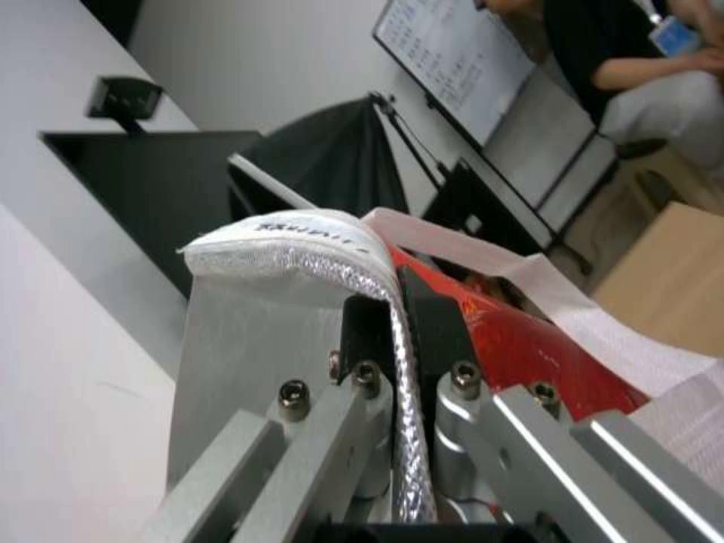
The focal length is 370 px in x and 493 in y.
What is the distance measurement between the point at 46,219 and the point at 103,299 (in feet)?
0.738

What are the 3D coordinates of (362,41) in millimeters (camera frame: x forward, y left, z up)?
(2341, 5, 1135)

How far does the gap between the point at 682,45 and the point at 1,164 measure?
2014 mm

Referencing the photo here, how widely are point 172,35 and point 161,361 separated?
2362 mm

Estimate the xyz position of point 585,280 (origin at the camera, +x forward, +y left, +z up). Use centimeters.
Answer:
(203.8, -124.6, -1.8)

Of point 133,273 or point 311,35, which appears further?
point 311,35

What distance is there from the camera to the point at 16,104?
1.068 metres

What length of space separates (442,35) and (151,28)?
201.7 centimetres

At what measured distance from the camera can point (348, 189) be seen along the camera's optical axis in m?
1.211

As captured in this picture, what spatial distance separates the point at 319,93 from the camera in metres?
2.473

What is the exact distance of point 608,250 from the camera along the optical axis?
1.993m

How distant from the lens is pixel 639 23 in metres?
1.267

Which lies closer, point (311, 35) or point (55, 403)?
point (55, 403)

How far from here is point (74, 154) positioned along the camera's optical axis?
0.732 m

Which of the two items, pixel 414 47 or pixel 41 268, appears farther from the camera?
pixel 414 47

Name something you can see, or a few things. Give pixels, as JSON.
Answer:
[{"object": "bag", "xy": [249, 338]}]

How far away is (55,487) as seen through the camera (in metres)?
0.949

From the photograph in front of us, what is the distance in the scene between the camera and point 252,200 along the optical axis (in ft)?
3.935
